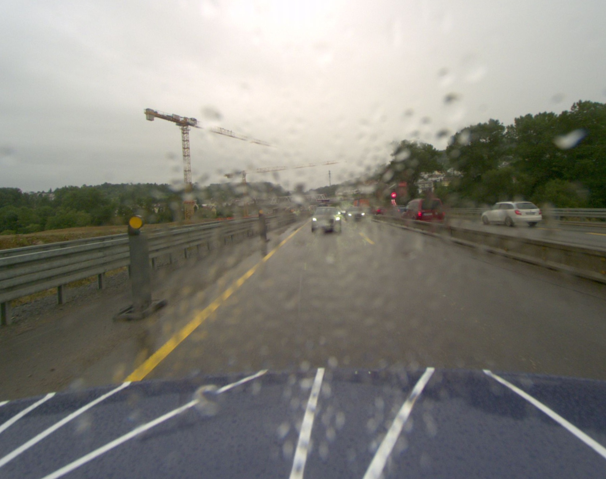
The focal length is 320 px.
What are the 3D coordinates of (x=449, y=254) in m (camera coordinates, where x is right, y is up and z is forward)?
(4.57, -0.46, 9.84)

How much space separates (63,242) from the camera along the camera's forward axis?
15746mm

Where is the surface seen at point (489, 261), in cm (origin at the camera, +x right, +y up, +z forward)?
(510, -58, 857)

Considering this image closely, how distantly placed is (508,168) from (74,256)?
8815 centimetres

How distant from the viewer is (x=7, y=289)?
197 inches

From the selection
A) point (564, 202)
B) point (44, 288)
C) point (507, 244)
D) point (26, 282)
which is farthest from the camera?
point (564, 202)

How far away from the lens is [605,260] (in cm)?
291

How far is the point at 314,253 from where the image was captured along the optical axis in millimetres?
11235

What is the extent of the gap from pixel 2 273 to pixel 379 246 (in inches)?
403

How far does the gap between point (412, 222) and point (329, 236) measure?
4774 mm

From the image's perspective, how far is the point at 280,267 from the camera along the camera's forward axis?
916 centimetres

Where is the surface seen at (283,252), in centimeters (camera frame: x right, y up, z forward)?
(-67, -43, 1205)

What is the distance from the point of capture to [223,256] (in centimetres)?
1165

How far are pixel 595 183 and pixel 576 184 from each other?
22.8 feet

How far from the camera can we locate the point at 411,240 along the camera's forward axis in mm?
13566

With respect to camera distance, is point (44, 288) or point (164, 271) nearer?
point (44, 288)

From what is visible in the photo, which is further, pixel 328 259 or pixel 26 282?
pixel 328 259

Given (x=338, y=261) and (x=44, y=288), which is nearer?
(x=44, y=288)

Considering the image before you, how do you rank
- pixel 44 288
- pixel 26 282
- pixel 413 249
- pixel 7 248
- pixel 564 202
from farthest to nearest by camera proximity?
1. pixel 564 202
2. pixel 7 248
3. pixel 413 249
4. pixel 44 288
5. pixel 26 282

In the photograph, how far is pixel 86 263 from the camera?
652 cm

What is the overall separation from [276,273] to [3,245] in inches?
468

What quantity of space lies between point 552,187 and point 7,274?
85894 millimetres

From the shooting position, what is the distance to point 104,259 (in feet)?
23.0
